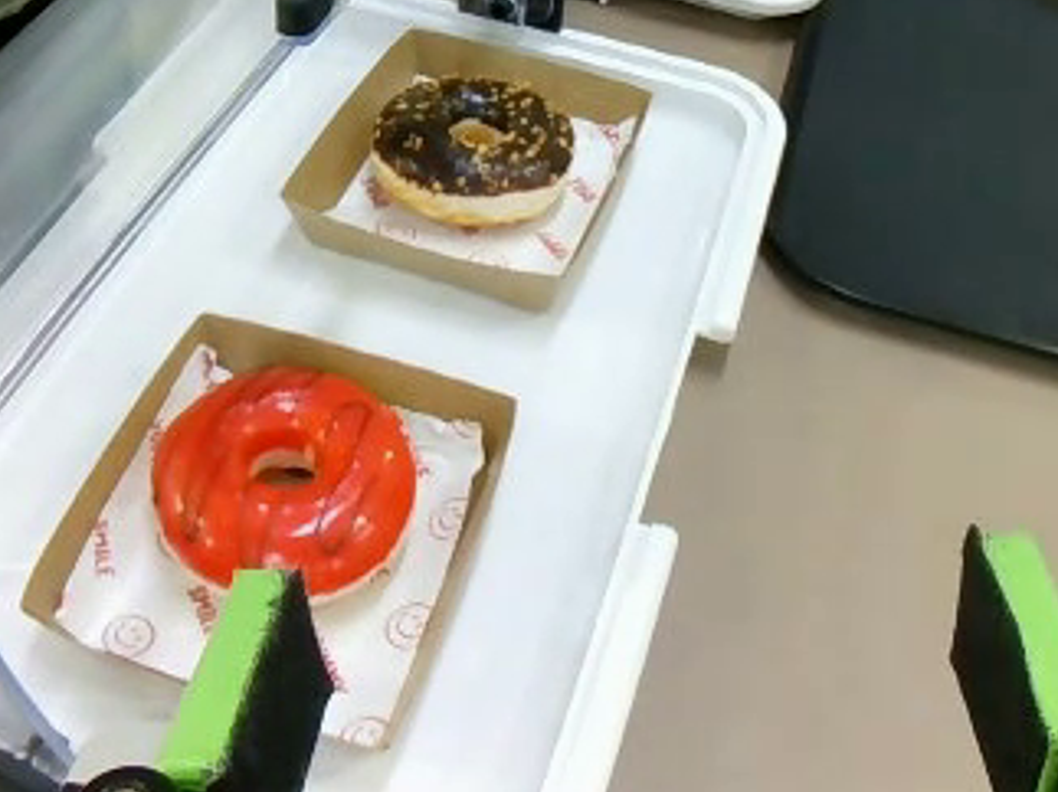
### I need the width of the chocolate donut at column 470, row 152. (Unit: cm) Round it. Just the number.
9

